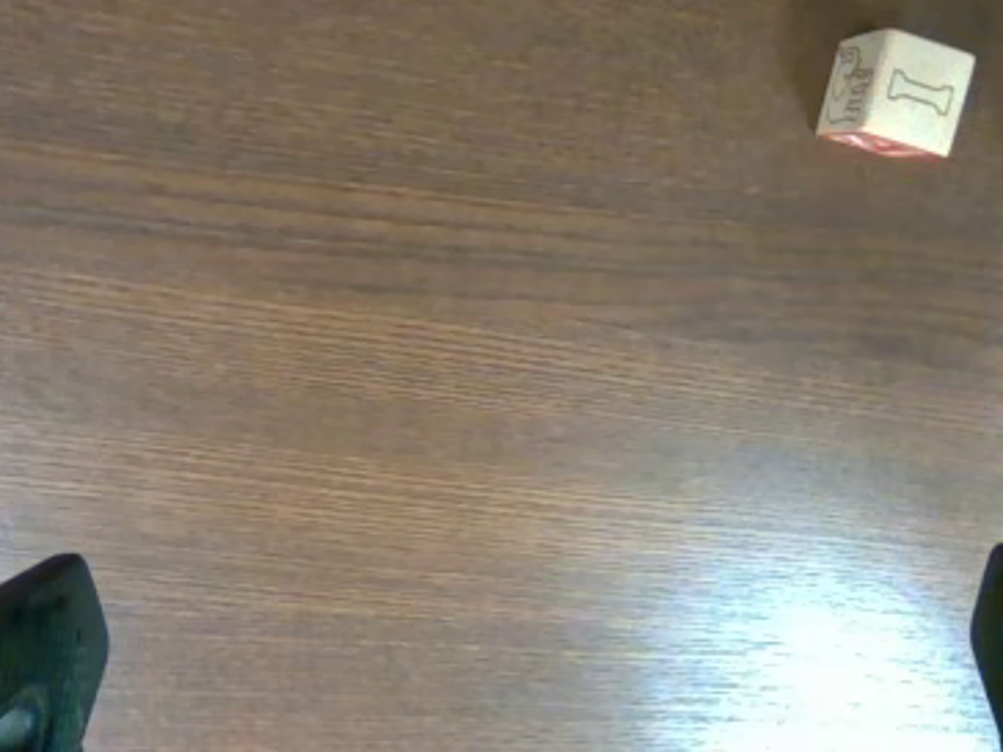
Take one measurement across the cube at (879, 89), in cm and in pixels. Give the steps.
Real size ≈ 3.9 cm
Endpoints: (833, 76), (960, 112)
Size in pixels = √((960 − 833)² + (112 − 76)²) = 132 px
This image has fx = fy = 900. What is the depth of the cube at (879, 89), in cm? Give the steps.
Depth = focal length × real size ÷ size in pixels = 900 × 3.9 ÷ 132 = 26.6 cm
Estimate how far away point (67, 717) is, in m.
0.088
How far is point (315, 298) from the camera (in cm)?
26.7
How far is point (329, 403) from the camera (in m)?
0.272
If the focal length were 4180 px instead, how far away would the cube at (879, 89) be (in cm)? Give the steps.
Depth = focal length × real size ÷ size in pixels = 4180 × 3.9 ÷ 132 = 123.5 cm
